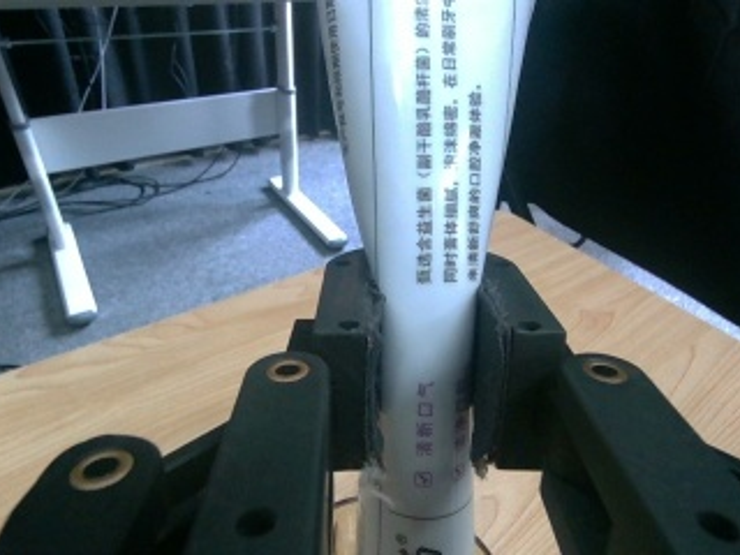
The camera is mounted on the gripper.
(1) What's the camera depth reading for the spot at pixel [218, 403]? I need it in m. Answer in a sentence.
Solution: The distance between the camera and the spot at pixel [218, 403] comes out to 0.331 m.
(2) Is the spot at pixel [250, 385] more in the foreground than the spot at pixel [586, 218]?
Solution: yes
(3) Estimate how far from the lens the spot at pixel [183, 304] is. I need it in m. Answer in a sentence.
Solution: The camera depth at the spot at pixel [183, 304] is 1.340 m.
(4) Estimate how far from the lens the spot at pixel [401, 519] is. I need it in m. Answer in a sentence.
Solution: From the lens, the spot at pixel [401, 519] is about 0.100 m away.
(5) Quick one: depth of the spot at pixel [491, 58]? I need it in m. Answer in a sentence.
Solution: Looking through the camera, the spot at pixel [491, 58] is about 0.079 m away.
